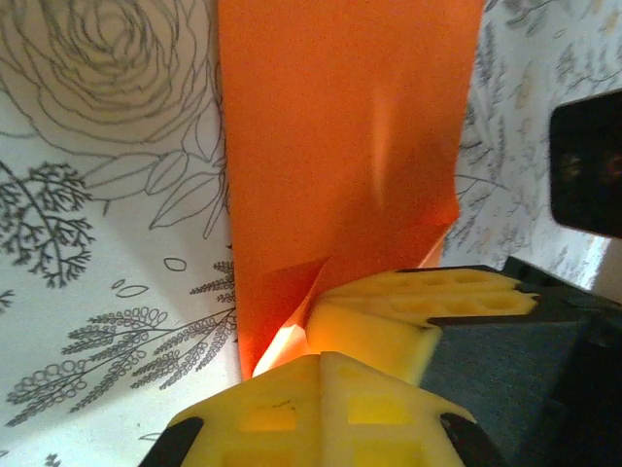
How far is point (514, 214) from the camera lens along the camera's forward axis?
0.201 metres

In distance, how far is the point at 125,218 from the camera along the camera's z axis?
0.074 metres

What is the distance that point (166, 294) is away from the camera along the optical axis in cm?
8.6

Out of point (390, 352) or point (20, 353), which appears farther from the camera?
point (390, 352)

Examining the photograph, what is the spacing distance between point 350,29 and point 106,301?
0.274 feet

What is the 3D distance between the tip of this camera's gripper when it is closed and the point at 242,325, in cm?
2.5

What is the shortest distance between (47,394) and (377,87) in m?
0.106

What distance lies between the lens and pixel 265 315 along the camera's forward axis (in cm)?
10.5

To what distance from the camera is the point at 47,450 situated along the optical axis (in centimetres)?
8.0

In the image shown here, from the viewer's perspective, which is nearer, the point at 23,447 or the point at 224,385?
the point at 23,447

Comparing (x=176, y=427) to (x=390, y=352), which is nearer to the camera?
(x=176, y=427)

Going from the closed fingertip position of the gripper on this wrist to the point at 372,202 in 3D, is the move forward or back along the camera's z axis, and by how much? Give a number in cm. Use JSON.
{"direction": "forward", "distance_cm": 2.6}

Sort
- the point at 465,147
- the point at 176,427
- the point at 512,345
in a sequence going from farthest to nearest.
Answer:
the point at 465,147, the point at 512,345, the point at 176,427

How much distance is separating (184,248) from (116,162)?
23 millimetres

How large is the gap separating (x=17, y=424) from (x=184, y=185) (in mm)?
57

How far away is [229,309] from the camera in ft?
0.324

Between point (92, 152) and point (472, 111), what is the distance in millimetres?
128

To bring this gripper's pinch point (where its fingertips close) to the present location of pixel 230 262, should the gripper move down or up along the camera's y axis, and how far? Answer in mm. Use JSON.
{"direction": "up", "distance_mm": 27}

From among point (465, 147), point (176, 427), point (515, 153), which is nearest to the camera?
point (176, 427)

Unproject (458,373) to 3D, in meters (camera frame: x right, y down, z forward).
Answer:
(0.035, 0.034, 0.092)

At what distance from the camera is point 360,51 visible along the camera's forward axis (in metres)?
0.096

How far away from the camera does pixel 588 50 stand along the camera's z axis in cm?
19.3

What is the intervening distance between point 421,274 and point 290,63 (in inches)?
3.18

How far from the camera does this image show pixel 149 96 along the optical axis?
2.75 inches

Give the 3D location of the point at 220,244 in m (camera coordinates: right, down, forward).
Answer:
(-0.022, 0.003, 0.090)

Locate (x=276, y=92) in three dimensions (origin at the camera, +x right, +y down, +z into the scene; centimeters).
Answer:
(-0.9, -3.2, 8.6)

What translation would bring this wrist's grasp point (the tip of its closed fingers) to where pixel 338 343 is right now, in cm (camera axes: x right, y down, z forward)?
(0.5, -0.3, 1.4)
